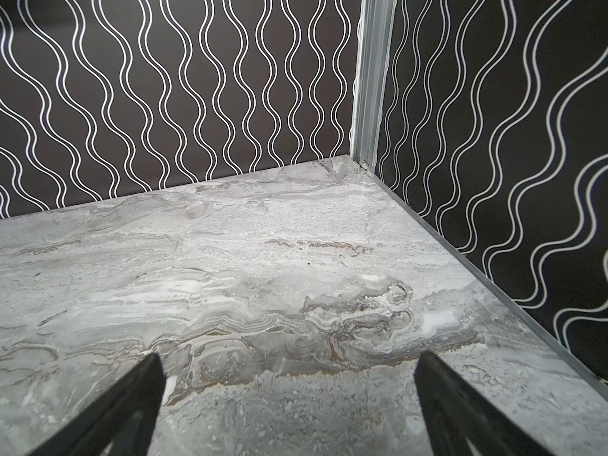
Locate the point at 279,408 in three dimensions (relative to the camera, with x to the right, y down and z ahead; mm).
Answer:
(-18, 119, 182)

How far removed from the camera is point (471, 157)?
30.8 cm

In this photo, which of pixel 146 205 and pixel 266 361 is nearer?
pixel 266 361

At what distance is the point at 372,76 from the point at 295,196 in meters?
0.24

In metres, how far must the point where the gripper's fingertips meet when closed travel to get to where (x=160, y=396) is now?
0.05

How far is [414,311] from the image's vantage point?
0.786ft

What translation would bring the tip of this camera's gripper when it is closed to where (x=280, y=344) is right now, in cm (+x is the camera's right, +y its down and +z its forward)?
(-1.7, 4.3, 12.1)

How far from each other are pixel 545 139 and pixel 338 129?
1.083 ft

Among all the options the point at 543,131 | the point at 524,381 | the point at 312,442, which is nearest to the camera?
the point at 312,442

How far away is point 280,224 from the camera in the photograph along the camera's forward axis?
34.2cm

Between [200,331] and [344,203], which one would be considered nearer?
[200,331]

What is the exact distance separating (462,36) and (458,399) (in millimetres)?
348

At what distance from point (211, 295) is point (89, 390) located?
0.11 meters

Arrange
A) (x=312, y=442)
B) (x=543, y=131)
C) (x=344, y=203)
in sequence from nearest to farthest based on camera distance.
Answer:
(x=312, y=442), (x=543, y=131), (x=344, y=203)

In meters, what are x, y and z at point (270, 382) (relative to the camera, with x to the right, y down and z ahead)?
(-0.026, 0.110, 0.195)

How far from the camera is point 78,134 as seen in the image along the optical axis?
14.81 inches

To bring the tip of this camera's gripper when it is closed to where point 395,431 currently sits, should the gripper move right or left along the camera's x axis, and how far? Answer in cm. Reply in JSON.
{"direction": "right", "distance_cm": 6.4}

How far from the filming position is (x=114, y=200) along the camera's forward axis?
0.39 meters

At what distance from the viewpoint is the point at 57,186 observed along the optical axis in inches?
15.85

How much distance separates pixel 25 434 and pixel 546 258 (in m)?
0.44

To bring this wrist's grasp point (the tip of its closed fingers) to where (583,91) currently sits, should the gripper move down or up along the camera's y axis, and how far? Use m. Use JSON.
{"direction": "up", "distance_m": 0.146}

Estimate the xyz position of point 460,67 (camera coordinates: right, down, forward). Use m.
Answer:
(0.178, -0.171, 0.298)

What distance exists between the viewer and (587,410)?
0.18 m

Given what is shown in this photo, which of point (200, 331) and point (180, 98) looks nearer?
point (200, 331)

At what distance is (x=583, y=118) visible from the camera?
205 mm

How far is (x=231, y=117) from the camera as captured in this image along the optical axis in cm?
43.5

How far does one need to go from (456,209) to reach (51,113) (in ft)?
1.93
